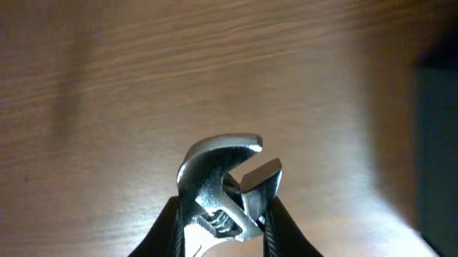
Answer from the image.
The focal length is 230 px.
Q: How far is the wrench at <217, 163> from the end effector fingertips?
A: 2.2cm.
